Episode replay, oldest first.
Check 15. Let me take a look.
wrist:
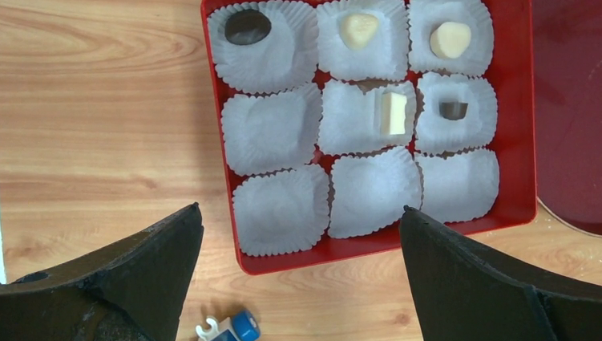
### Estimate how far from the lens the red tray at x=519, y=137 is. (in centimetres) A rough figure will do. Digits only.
29

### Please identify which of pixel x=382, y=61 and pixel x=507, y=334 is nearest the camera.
pixel x=507, y=334

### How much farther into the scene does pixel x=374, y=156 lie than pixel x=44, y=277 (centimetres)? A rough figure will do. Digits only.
22

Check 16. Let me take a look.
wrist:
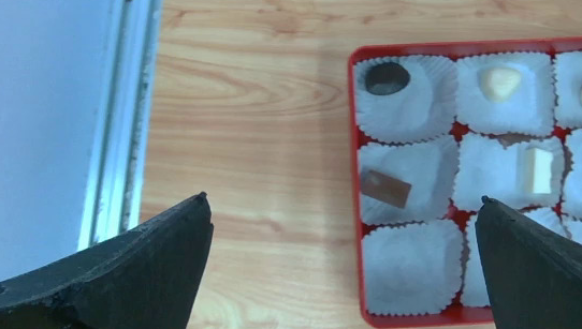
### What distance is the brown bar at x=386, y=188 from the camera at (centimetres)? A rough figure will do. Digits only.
36

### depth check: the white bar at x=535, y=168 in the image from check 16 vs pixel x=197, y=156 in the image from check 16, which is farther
pixel x=197, y=156 in the image from check 16

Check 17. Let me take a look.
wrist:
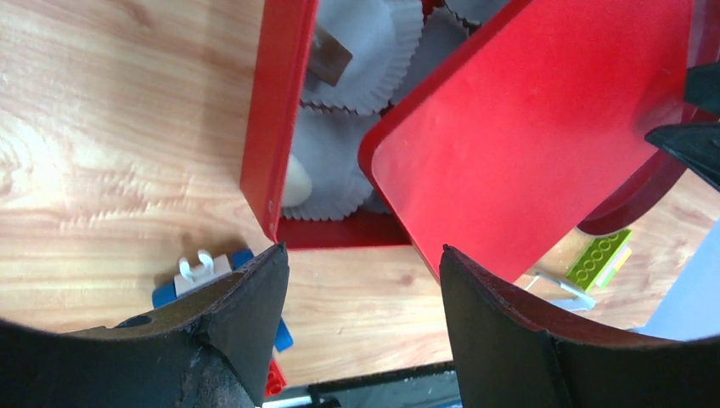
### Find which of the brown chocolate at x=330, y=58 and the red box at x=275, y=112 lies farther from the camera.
brown chocolate

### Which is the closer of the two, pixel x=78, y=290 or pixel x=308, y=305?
pixel x=78, y=290

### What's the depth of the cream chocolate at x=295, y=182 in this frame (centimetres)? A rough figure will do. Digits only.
22

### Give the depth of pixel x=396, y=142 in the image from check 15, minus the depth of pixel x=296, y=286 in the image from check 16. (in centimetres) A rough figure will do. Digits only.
-8

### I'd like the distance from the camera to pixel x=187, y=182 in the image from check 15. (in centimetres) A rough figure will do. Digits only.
29

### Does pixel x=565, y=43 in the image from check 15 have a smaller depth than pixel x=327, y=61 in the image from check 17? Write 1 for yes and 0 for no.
0

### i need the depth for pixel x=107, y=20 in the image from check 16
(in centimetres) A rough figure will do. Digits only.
47

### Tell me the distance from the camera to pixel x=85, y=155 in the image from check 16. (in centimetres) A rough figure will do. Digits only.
46

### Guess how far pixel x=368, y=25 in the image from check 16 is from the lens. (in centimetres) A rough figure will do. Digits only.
39

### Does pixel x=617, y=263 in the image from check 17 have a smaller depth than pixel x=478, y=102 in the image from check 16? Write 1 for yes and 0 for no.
0

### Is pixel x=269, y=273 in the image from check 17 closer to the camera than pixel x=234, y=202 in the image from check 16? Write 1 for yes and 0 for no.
1

